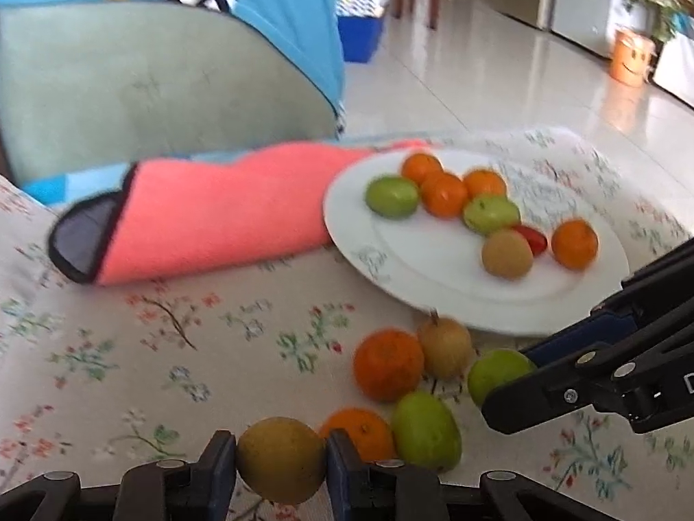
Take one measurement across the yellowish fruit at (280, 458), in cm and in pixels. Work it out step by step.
Actual span ≈ 2.4 cm
Opposite edges: (280, 417), (280, 503)
Span in the image = 503 - 417 = 86 px
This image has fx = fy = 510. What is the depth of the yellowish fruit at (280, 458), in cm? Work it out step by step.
Depth = focal length * actual span / span in the image = 510 * 2.4 / 86 = 14.2 cm
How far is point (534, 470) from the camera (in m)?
0.20
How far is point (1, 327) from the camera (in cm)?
27.3
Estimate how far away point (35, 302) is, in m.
0.29
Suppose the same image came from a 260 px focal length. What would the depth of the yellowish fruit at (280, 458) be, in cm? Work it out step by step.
Depth = focal length * actual span / span in the image = 260 * 2.4 / 86 = 7.3 cm
